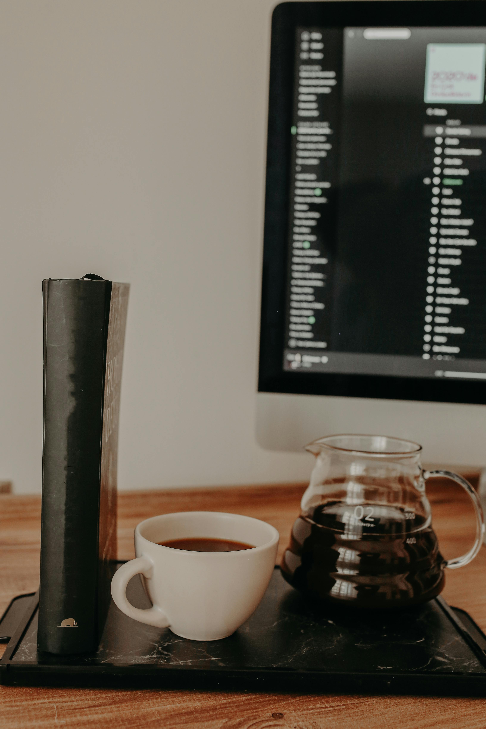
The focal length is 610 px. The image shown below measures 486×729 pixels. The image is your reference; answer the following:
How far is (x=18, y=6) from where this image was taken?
71 centimetres

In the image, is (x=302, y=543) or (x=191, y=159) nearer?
(x=302, y=543)

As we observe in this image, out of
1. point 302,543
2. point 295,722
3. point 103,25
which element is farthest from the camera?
point 103,25

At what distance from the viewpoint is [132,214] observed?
762 millimetres

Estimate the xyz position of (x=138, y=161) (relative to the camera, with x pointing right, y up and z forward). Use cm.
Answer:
(-13, 25, 76)

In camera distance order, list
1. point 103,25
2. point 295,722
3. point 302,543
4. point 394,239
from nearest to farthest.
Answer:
point 295,722
point 302,543
point 394,239
point 103,25

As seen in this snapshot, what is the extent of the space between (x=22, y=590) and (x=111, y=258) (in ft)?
1.38

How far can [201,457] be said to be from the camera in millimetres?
810

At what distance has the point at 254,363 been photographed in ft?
2.68

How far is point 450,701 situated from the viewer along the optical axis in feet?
1.16

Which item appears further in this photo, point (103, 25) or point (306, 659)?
point (103, 25)

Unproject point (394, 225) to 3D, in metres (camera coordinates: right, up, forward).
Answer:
(0.15, 0.14, 0.59)

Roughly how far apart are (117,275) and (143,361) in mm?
114

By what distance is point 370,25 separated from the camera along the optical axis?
0.57 meters

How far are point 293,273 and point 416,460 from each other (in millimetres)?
231

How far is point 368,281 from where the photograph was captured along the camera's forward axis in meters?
0.59

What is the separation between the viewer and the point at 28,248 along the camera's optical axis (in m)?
0.74

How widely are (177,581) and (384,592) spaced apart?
14 centimetres

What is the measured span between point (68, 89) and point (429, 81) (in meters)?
0.42

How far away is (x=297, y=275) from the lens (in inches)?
23.7

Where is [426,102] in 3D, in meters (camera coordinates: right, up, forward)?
(0.17, 0.25, 0.58)

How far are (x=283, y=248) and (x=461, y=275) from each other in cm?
17

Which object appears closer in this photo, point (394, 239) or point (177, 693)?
point (177, 693)
